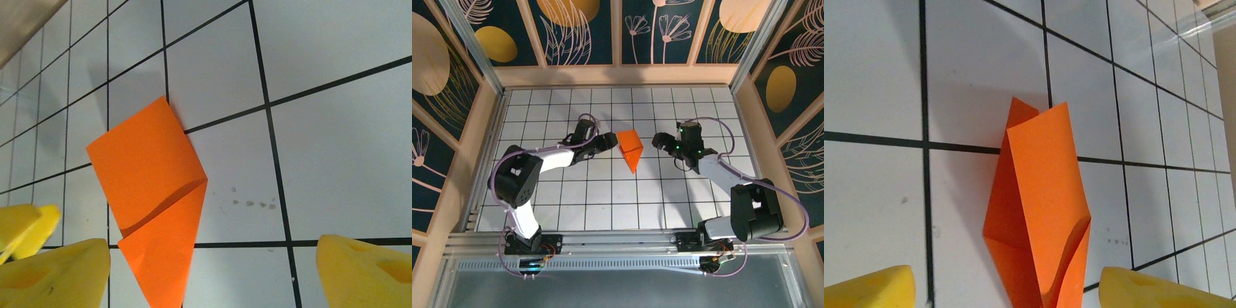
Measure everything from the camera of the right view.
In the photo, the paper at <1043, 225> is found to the right of the gripper.
